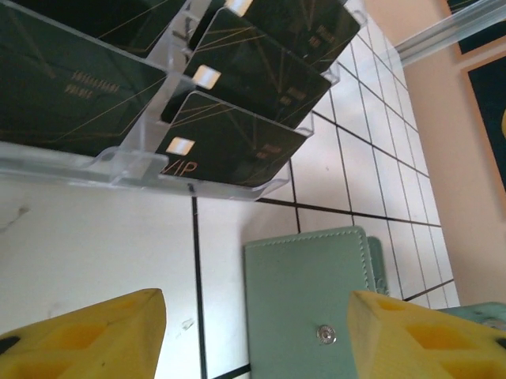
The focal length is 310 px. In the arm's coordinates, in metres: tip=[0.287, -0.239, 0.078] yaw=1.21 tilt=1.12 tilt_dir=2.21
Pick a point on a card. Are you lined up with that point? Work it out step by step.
Card: pixel (74, 92)
Spot straight below the gripper: (136, 309)
Error right in the picture ≈ -0.053 m
Error up in the picture ≈ 0.066 m
Picture right, in the arm's axes = (cos(yaw), sin(yaw)) = (cos(1.21), sin(1.21)) = (0.353, 0.936)
Picture up, in the arm's axes = (-sin(yaw), cos(yaw)) = (-0.936, 0.353)
Move = error right × picture right + error up × picture up = -0.053 × (0.353, 0.936) + 0.066 × (-0.936, 0.353) = (-0.080, -0.026) m
Goal = tip + move = (0.287, -0.239) + (-0.080, -0.026) = (0.207, -0.265) m
Distance to move = √((-0.080)² + (-0.026)²) = 0.084 m
Lined up (within 0.02 m)? 0.084 ≥ 0.02, so no
